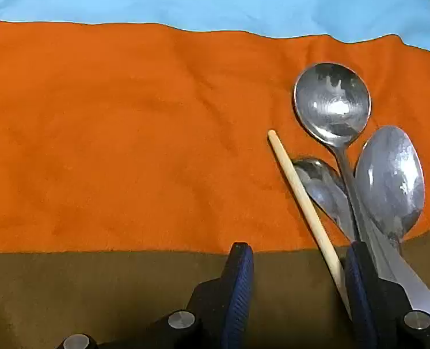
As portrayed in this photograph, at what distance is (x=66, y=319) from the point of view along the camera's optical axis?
0.362ft

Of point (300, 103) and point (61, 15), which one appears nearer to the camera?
point (300, 103)

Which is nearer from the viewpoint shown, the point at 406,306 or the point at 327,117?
the point at 406,306

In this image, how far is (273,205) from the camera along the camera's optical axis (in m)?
0.144

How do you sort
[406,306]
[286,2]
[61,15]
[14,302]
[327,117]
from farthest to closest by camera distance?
[286,2]
[61,15]
[327,117]
[14,302]
[406,306]

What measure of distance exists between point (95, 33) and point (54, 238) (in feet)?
0.441

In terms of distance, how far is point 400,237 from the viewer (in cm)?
13.9

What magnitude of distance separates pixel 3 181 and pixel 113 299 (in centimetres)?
7.6

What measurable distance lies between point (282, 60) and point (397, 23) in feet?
0.413

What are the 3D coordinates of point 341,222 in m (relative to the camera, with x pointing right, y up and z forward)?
(0.053, -0.021, 0.141)

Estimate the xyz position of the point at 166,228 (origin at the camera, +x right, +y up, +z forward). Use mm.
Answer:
(-19, -21, 134)

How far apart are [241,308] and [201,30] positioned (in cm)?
18.2

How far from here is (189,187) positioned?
147 millimetres

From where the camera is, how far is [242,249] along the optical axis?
0.353ft

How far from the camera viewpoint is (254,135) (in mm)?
168

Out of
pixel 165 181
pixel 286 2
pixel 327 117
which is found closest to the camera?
pixel 165 181

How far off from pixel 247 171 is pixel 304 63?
0.097 m

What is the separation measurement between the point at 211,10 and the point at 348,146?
5.38 inches

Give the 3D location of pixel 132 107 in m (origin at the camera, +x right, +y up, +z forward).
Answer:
(-0.042, 0.033, 0.171)

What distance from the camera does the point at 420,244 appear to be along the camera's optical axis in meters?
0.135

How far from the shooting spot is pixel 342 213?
5.68 inches

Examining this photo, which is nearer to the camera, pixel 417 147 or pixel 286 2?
pixel 417 147

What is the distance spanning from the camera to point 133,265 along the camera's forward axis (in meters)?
0.124
